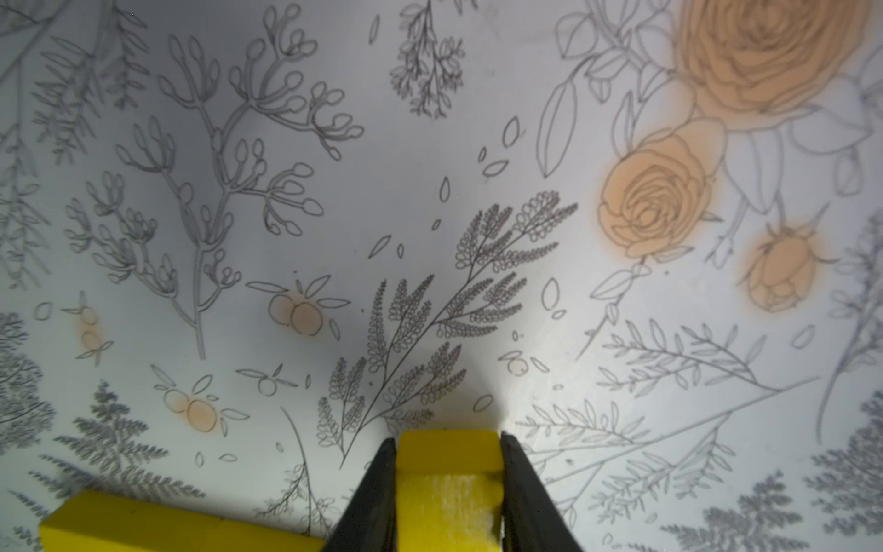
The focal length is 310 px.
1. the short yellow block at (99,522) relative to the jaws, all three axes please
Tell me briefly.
Roughly 13.6 cm left, 4.5 cm down and 0.5 cm forward.
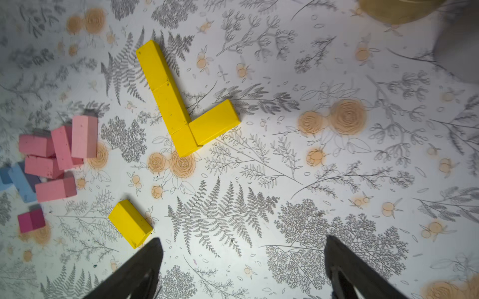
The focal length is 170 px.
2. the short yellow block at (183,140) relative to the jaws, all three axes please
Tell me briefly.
Roughly 7.8 cm left, 0.1 cm up and 13.9 cm forward.
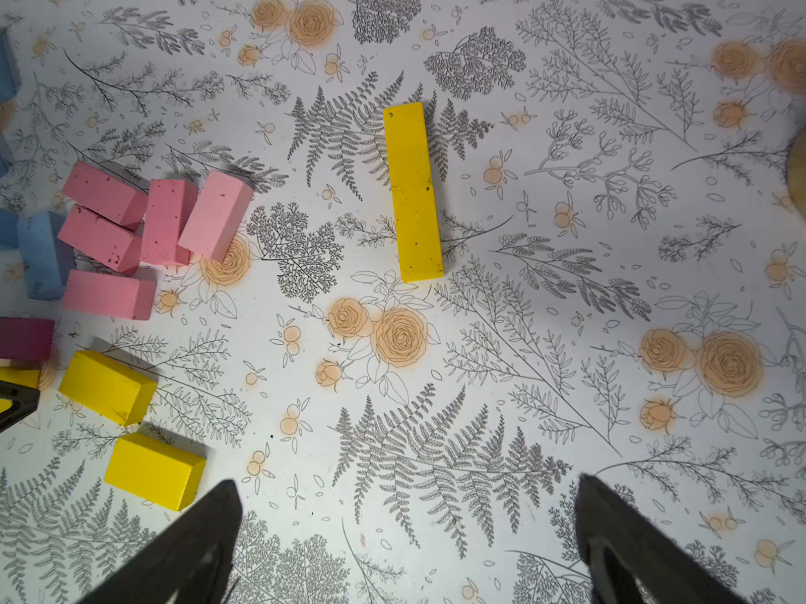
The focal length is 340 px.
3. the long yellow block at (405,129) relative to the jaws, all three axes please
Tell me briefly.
Roughly 0.2 cm left, 8.4 cm up and 21.3 cm forward.
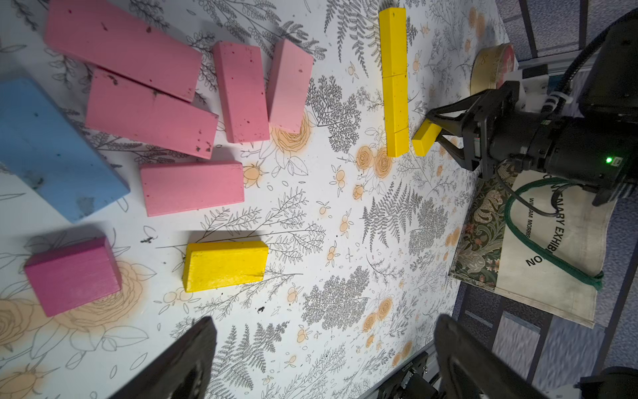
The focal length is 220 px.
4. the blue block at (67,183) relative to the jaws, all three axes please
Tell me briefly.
Roughly 12.8 cm left, 4.3 cm up and 4.1 cm forward.
